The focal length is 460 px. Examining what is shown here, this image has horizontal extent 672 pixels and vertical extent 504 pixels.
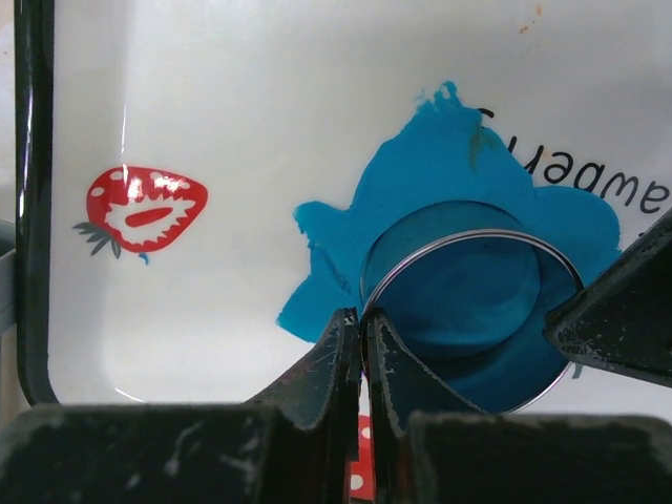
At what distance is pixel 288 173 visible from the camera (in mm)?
151

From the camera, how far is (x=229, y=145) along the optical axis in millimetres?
148

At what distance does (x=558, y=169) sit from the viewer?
5.76 inches

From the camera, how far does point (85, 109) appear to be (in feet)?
0.472

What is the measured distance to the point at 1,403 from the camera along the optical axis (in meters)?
0.187

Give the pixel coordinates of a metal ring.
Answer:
[456,236]

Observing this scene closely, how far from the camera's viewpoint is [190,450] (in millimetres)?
33

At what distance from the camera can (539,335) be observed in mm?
158

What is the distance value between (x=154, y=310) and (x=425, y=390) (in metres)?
0.125

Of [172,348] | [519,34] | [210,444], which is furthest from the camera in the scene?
[172,348]

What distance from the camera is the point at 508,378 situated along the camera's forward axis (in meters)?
0.157

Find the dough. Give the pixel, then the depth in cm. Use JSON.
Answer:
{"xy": [435, 147], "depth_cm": 14.5}

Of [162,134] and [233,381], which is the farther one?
[233,381]

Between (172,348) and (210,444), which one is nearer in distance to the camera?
(210,444)

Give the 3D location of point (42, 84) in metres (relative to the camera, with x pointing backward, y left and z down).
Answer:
(-0.138, 0.085, -0.048)

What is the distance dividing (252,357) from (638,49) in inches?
6.70

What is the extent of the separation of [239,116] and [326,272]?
60 mm

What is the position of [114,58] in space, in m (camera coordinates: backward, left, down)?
(-0.139, 0.065, -0.057)

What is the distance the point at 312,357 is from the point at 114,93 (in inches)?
4.06
